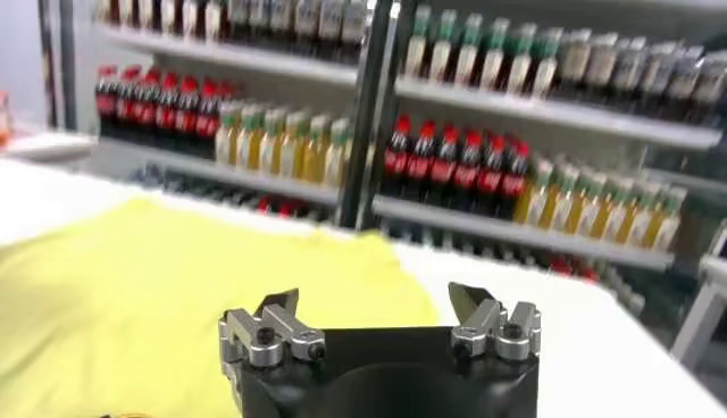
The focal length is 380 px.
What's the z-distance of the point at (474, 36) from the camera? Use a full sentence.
The range from the camera to the point at (474, 36) is 819mm.
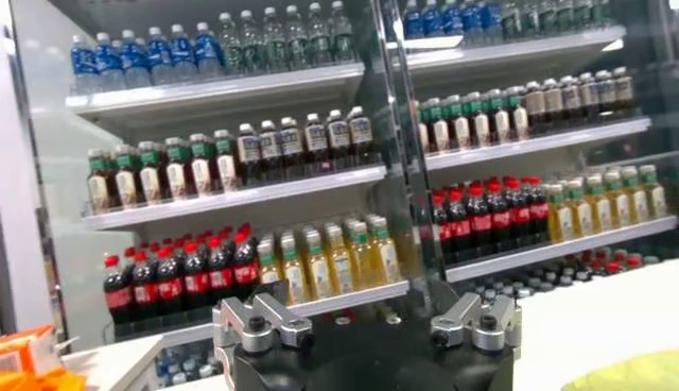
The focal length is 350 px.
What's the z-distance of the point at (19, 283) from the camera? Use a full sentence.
The range from the camera to the point at (19, 283) is 1553mm.
